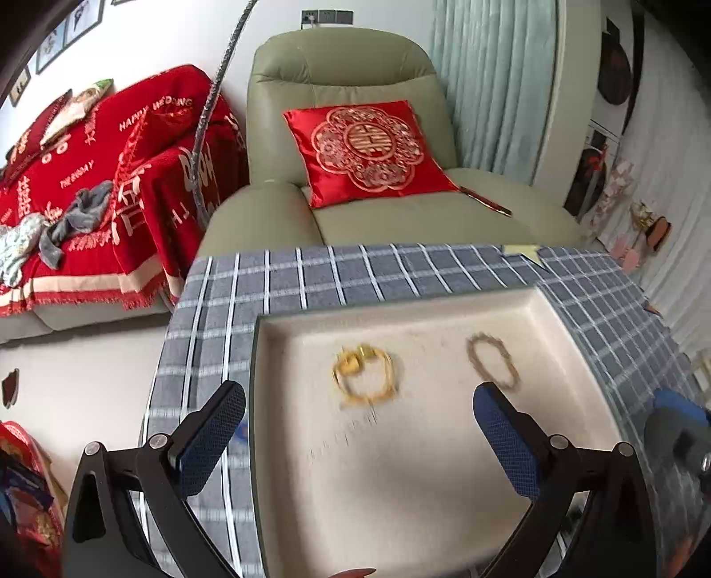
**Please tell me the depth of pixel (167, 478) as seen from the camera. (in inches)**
1.8

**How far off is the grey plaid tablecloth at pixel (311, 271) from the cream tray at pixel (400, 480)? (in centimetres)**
23.3

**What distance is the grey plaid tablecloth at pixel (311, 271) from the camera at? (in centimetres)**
30.9

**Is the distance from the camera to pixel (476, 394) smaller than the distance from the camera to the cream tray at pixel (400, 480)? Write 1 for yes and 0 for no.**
1

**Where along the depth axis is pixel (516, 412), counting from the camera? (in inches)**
3.2

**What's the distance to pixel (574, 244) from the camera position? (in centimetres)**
53.7

